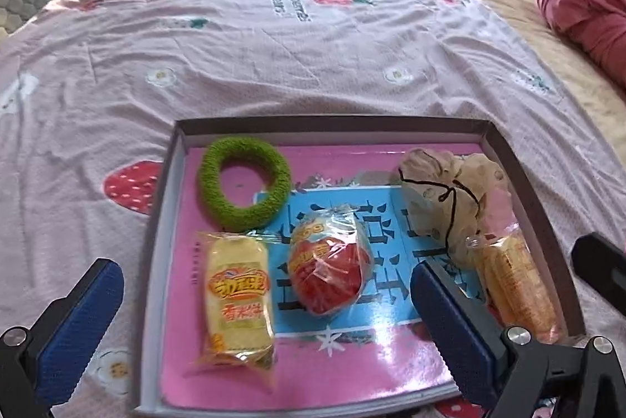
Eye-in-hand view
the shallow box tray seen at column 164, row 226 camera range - 23.3 cm
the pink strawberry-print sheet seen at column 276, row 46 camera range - 41.1 cm
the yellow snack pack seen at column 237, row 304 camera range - 18.5 cm
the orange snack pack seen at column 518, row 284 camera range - 17.5 cm
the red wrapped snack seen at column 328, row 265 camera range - 17.5 cm
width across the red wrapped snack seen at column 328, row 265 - 4.8 cm
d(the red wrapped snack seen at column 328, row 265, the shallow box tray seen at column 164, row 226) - 12.1 cm
